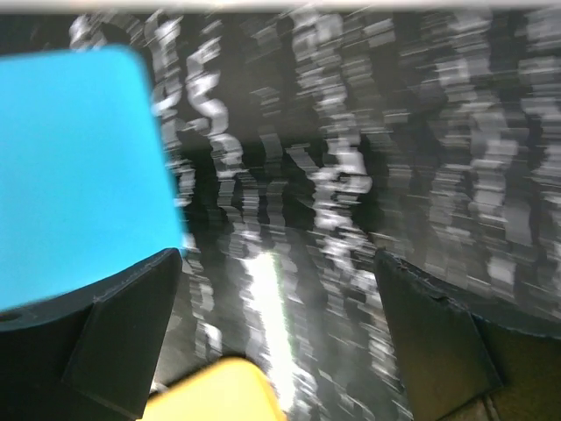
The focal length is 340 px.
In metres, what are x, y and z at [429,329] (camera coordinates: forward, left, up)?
(0.097, -0.042, -0.033)

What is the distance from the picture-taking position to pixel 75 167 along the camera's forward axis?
0.267 meters

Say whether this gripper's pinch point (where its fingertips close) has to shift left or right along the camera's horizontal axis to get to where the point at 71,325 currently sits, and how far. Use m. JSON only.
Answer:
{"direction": "left", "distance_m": 0.043}

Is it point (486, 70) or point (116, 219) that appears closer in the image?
point (116, 219)

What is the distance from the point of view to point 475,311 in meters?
0.081

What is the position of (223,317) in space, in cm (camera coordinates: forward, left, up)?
(35.6, 6.1, -10.9)

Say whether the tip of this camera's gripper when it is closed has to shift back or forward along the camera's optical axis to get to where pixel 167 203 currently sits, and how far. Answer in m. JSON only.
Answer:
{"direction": "forward", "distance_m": 0.134}

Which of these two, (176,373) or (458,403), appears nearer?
(458,403)

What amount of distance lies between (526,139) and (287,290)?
0.389 m

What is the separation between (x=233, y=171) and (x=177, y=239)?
0.107 metres

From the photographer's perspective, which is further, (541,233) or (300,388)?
(541,233)

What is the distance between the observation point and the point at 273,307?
370 mm

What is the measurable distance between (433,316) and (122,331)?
0.286 ft

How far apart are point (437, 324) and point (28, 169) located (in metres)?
0.296

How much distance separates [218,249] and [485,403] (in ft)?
1.000

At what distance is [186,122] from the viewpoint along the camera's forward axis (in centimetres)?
35.1

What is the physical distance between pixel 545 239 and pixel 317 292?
340 millimetres

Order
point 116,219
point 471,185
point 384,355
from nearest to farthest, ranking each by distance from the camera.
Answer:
1. point 116,219
2. point 384,355
3. point 471,185

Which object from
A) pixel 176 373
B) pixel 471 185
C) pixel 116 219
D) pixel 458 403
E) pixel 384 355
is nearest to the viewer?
pixel 458 403

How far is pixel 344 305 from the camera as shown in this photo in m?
0.390

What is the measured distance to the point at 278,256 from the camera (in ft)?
1.221

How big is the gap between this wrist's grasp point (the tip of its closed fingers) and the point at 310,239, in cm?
23.5

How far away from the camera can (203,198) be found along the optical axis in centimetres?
35.4

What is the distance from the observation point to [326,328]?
1.261 feet

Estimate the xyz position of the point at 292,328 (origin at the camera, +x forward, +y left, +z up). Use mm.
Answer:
(374, -12, -126)

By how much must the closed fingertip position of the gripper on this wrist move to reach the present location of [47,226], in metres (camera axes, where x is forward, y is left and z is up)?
(0.112, 0.179, 0.009)

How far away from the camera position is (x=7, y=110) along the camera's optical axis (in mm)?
256
